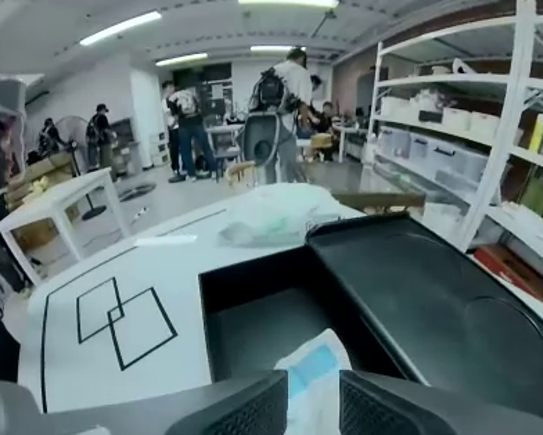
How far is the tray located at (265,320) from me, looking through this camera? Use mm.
Around 184mm.
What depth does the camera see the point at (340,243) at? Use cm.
It's roughly 18.6cm from the lens.
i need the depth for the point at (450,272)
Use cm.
Roughly 13.7cm from the viewpoint.
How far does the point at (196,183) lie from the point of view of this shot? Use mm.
Its depth is about 3322mm.
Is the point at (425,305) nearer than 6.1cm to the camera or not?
nope
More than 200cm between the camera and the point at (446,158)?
nope
